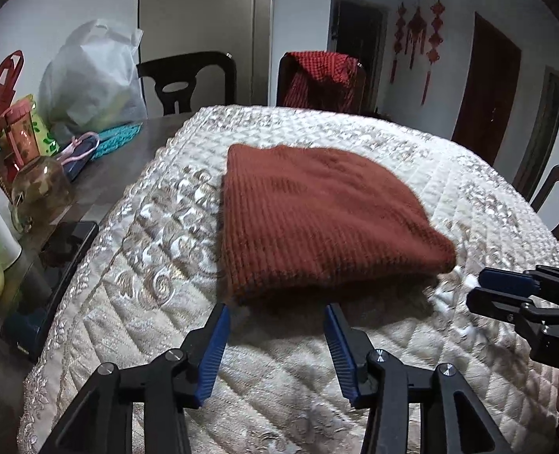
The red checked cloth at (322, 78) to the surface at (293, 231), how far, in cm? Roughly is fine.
98 cm

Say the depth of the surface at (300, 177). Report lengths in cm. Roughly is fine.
22 cm

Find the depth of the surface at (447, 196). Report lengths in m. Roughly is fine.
0.30 m

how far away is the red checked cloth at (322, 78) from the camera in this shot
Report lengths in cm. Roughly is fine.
88 cm

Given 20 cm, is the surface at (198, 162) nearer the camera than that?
nope

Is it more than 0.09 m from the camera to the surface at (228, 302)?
yep

